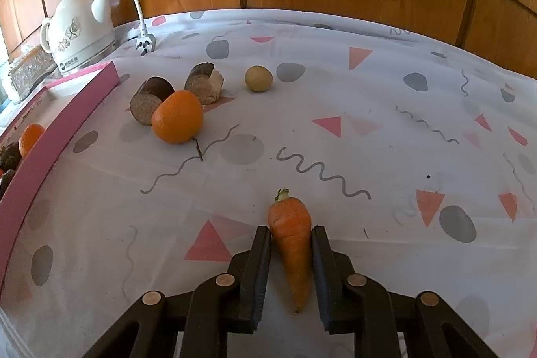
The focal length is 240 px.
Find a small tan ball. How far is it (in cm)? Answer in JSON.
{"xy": [258, 78], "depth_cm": 20.6}
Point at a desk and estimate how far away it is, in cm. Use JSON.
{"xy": [374, 139], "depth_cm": 17.6}
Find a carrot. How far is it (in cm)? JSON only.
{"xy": [292, 241], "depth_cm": 10.8}
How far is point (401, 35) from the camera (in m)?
0.311
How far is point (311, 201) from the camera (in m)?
0.138
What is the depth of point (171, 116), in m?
0.148
